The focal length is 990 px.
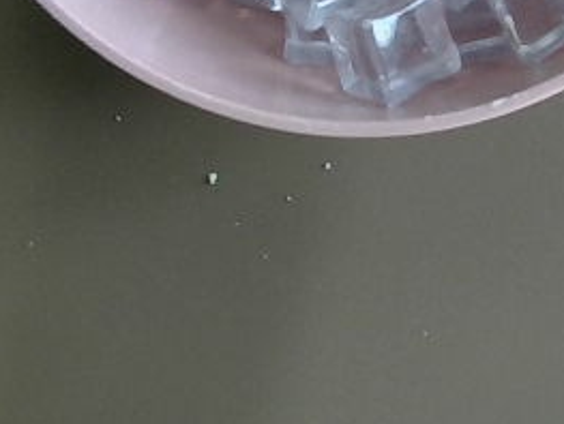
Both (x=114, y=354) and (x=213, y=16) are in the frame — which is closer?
(x=213, y=16)

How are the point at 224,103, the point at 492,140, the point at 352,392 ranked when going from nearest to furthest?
the point at 224,103 → the point at 492,140 → the point at 352,392

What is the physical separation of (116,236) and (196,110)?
48 millimetres

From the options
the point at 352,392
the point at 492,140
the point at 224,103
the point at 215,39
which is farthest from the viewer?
the point at 352,392

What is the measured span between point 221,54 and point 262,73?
0.011 metres

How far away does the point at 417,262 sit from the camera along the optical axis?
0.310 metres

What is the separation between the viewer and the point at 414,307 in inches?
12.30

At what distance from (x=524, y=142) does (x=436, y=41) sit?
8.0 centimetres

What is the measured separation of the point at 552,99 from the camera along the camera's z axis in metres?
0.294

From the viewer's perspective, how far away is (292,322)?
0.321 m

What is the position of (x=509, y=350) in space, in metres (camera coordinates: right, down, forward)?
(0.071, 0.044, 0.309)

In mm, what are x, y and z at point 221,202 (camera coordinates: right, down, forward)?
(-19, -3, 319)

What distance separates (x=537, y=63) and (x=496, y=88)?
0.042 ft

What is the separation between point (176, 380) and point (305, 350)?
1.70 inches

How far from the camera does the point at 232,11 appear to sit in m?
0.271

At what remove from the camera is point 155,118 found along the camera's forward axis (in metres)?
0.320

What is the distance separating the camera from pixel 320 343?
0.320 m

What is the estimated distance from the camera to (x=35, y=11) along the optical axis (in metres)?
0.321

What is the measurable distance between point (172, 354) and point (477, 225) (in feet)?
0.349

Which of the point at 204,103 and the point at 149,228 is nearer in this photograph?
the point at 204,103

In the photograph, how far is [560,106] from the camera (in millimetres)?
294

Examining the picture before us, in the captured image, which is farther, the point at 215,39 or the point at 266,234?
the point at 266,234

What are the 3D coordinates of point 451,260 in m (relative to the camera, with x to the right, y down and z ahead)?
(0.053, 0.015, 0.308)
